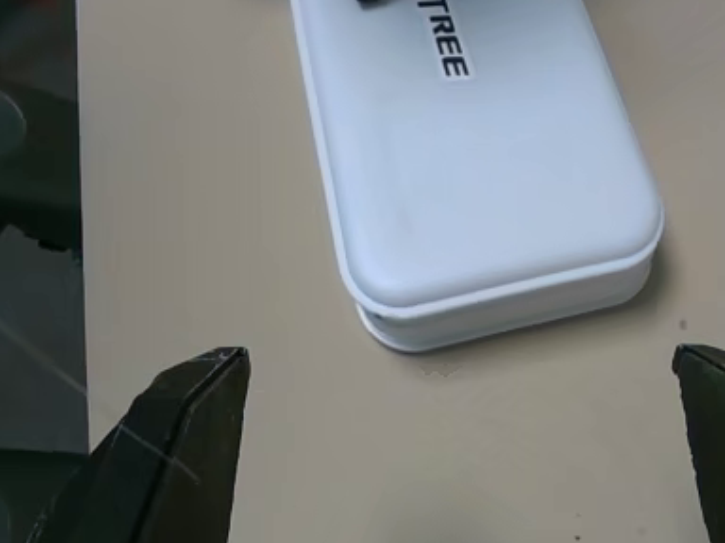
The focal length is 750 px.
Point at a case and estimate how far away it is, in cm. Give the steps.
Pixel: (474, 142)
Edges: (313, 123), (608, 68)
Size in pixels = √((608 - 313)² + (123 - 68)²) = 300 px
Actual size ≈ 8.4 cm
Depth = focal length · actual size / size in pixels = 750 · 8.4 / 300 = 21.0 cm
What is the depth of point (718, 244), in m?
0.209
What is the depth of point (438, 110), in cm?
20.5
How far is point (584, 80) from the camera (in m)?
0.206
